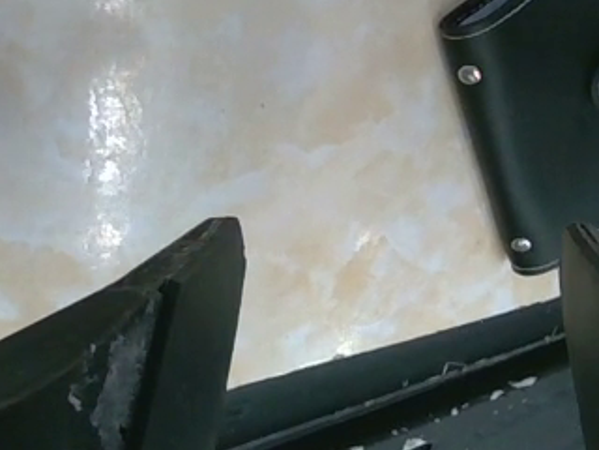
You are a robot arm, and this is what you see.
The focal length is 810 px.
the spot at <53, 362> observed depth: 0.087 m
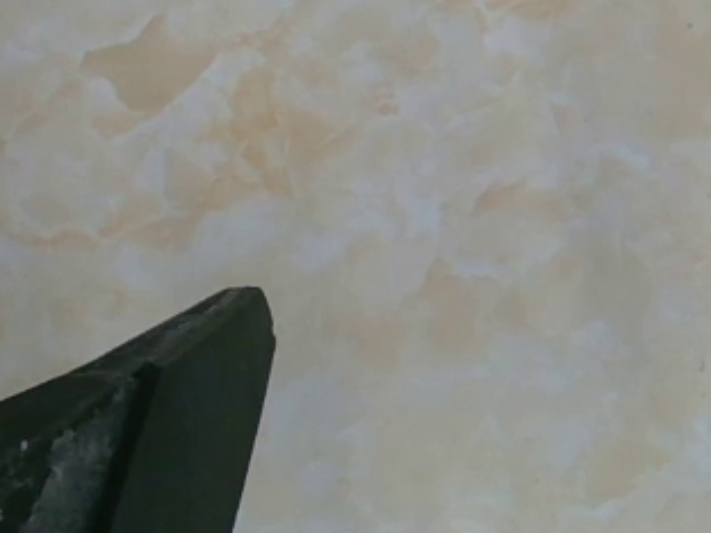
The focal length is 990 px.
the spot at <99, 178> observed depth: 0.338 m
